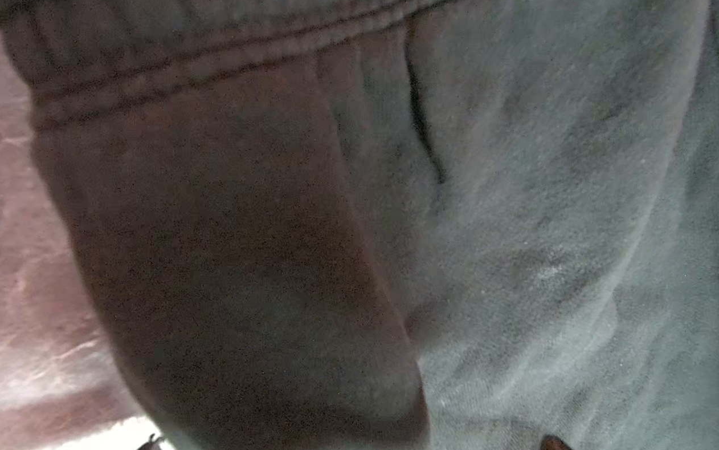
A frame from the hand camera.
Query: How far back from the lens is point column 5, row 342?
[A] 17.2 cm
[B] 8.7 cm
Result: B
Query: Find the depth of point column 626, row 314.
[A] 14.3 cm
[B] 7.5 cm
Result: A
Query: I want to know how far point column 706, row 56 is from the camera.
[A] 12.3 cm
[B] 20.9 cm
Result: A
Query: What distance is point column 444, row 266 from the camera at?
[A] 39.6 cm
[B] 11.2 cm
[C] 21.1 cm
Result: B
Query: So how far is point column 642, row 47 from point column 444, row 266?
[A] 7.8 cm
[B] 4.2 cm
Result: A
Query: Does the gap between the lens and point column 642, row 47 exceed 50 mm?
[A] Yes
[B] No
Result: A
